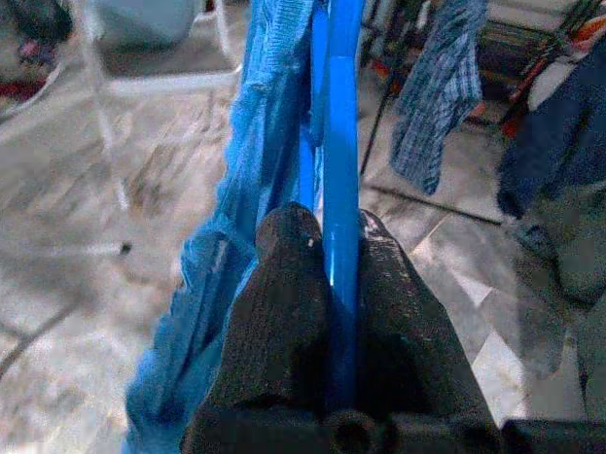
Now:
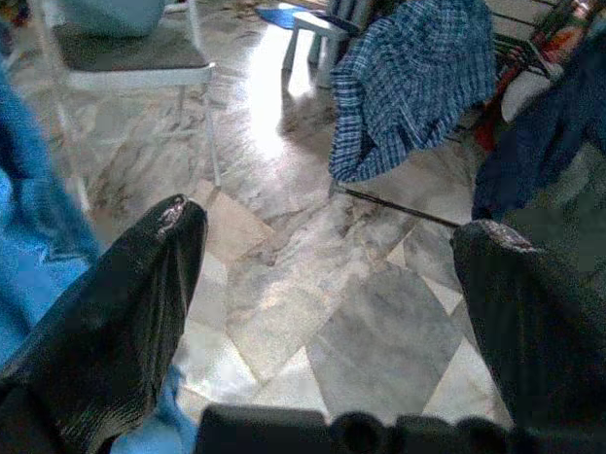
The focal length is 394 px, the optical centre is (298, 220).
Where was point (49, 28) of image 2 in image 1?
[90, 42]
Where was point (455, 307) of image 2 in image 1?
[484, 300]
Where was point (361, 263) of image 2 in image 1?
hidden
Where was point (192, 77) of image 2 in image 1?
[222, 80]
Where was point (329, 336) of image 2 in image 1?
hidden
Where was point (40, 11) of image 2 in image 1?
[84, 27]
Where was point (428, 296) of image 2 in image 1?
[456, 288]
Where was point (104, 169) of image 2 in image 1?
[141, 171]
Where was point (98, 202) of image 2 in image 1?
[136, 202]
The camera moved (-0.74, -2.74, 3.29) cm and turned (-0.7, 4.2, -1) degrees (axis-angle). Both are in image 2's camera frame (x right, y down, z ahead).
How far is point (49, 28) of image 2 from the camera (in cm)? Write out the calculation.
Match in image 1: (90, 42)
Lens distortion: small
Corrected for the turn = (90, 42) rotated by (0.7, -4.2, 1) degrees = (54, 24)
Shift in x = 54 - 49 = 5 px, too small to triangulate
Depth by eye ~ 86.1 cm
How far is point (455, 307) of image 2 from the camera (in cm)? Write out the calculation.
Match in image 1: (484, 300)
Lens distortion: small
Corrected for the turn = (484, 300) rotated by (0.7, -4.2, 1) degrees = (448, 295)
Shift in y = 295 - 307 = -12 px
Pixels from centre = 295 - 220 = 75 px
Depth = (focal length * move down - pixels from centre * move ahead) / shift = (394 * (-2.74) - 75 * 3.29) / (-12) = (-1079.56 - 246.75) / (-12) = -1326.31 / (-12) = 110.5 cm
